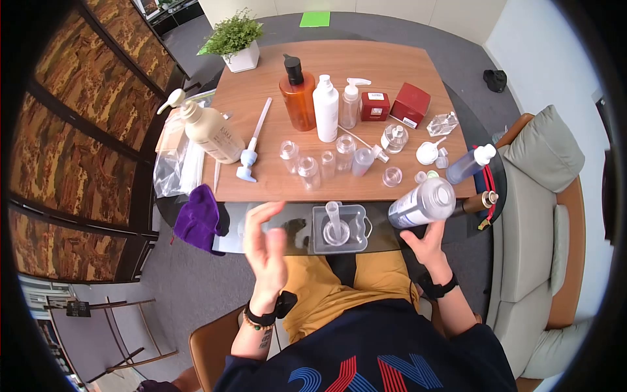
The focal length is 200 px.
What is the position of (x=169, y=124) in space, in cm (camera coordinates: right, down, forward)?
(-41.8, -20.8, 44.6)

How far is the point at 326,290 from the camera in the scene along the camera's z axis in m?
0.49

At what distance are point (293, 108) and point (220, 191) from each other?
0.837 feet

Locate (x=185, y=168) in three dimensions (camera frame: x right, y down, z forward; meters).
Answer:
(-0.338, -0.071, 0.451)

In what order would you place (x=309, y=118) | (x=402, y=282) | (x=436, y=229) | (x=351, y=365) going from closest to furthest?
(x=351, y=365) < (x=436, y=229) < (x=309, y=118) < (x=402, y=282)

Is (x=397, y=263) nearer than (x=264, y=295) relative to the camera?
No

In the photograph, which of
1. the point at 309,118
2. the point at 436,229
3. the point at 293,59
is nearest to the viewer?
the point at 293,59

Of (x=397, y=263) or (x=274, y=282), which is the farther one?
(x=397, y=263)

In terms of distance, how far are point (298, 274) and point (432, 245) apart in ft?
1.06

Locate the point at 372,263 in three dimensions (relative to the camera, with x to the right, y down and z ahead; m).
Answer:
(0.200, 0.229, 0.630)

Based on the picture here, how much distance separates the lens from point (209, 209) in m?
0.42

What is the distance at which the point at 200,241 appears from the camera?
16.89 inches

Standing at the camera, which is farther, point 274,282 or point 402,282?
point 402,282

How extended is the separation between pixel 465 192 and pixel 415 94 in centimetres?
27.3

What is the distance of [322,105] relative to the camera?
1.074 ft

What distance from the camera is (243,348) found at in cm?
30.1

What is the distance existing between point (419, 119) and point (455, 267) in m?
0.99

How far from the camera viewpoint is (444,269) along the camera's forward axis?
13.03 inches

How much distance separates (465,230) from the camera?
934 millimetres

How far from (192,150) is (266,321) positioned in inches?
17.85

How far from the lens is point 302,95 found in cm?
36.3

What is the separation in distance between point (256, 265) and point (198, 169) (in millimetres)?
329

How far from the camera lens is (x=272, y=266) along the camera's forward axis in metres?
0.26
